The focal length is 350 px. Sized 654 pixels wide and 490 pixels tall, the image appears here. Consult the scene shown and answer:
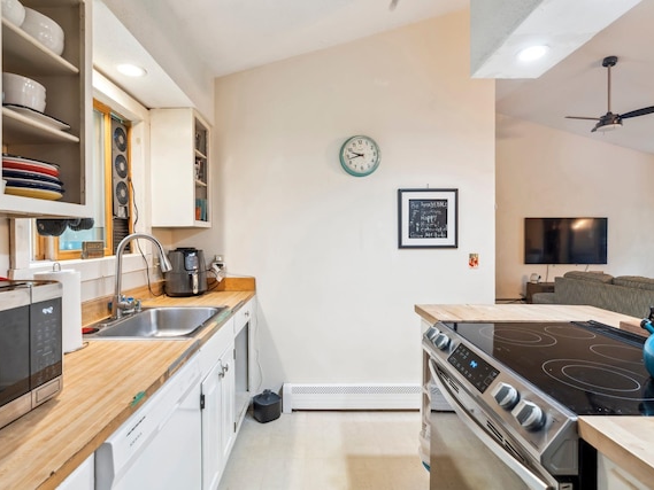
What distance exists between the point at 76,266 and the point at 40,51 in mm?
954

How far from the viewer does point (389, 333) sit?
2724mm

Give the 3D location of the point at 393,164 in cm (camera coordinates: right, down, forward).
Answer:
(52, -62, 271)

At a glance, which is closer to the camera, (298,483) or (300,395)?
(298,483)

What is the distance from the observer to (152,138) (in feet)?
7.62

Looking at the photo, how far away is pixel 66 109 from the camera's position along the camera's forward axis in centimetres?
114

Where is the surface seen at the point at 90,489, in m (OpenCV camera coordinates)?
(-0.49, 0.51, 0.73)

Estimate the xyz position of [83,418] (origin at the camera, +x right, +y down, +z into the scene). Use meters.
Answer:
(-0.55, 0.39, 0.79)

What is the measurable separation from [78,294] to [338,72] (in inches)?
90.7

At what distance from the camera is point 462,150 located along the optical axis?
8.90ft

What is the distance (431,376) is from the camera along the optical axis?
1.43 m

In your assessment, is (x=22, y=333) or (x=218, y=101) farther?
(x=218, y=101)

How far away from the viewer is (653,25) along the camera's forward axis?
295 centimetres

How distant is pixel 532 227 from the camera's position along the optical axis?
216 inches

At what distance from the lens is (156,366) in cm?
110

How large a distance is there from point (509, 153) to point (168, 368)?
5.88 meters

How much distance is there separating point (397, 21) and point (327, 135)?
0.96m

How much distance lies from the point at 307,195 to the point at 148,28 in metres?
1.41

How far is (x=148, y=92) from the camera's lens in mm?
2057

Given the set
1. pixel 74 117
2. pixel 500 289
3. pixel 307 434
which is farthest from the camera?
pixel 500 289

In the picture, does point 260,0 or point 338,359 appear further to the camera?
point 338,359

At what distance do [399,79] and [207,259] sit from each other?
203cm

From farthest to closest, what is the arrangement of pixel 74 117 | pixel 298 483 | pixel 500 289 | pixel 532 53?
pixel 500 289, pixel 298 483, pixel 532 53, pixel 74 117
